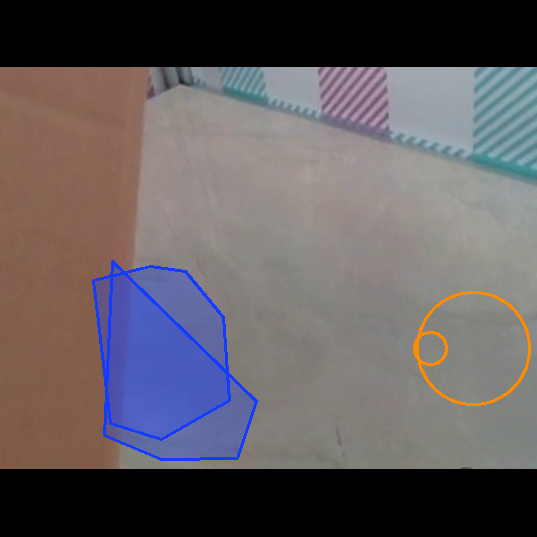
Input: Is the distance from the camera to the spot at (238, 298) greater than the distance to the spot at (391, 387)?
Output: yep
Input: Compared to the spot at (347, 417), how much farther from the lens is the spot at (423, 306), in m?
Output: 0.061 m more distance.
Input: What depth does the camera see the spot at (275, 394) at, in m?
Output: About 0.366 m from the camera.
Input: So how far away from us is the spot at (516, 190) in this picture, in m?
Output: I'd estimate 0.489 m.
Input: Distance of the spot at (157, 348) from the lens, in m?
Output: The spot at (157, 348) sits about 0.412 m away.
